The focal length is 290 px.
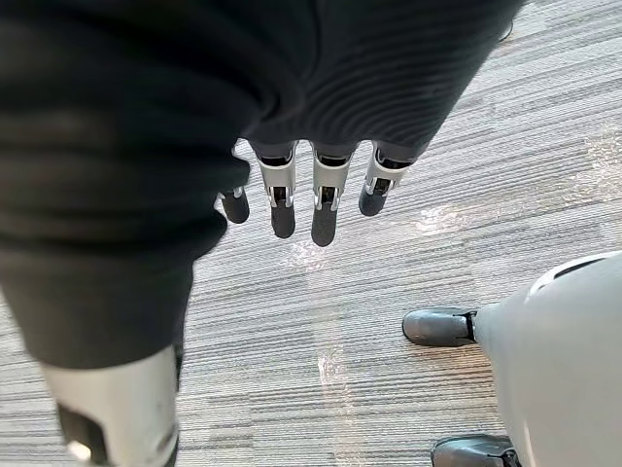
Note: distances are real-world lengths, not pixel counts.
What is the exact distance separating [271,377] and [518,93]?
2.373 ft

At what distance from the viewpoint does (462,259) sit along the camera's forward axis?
525mm

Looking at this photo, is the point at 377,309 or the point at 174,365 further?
the point at 377,309

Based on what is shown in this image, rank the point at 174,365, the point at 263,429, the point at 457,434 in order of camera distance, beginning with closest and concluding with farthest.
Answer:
the point at 174,365
the point at 457,434
the point at 263,429

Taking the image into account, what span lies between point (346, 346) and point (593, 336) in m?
0.426

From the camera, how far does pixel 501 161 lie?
0.536 metres

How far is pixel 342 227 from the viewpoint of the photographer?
0.601 meters

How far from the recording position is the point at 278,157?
0.343 feet

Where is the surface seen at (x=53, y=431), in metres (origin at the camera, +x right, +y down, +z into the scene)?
(-0.667, 0.499, 0.774)

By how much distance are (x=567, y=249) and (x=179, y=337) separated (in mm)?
627

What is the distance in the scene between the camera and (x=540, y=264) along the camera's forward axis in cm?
49.1

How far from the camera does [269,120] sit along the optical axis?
0.061 meters

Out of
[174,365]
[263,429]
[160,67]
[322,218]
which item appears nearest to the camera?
[160,67]

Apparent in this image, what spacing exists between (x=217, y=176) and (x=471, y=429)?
23.90 inches

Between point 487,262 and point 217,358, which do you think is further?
point 217,358

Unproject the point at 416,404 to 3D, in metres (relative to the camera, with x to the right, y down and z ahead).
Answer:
(0.196, 0.276, 0.511)

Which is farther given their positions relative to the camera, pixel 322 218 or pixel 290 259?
pixel 290 259

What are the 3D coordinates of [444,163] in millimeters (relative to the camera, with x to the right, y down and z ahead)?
(270, -155, 562)

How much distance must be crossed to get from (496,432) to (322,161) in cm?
57.0

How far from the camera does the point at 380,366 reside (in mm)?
538

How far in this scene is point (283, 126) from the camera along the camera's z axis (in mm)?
67

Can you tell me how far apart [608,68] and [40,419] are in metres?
1.535

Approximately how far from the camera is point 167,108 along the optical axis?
0.040 metres
